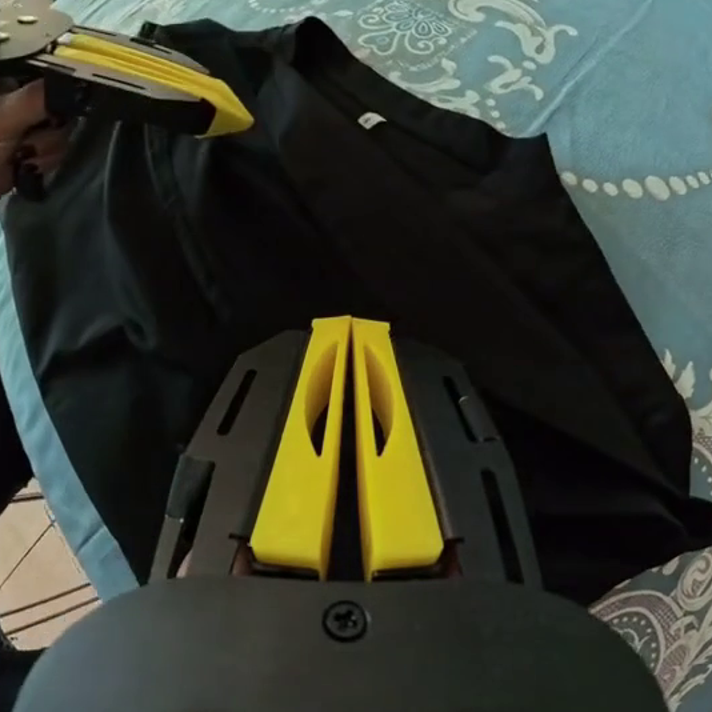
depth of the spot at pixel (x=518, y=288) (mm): 185
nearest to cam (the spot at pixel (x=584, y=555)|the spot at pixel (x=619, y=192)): spot at pixel (x=584, y=555)
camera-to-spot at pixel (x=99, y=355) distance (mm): 226
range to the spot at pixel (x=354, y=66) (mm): 237
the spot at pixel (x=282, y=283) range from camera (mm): 212
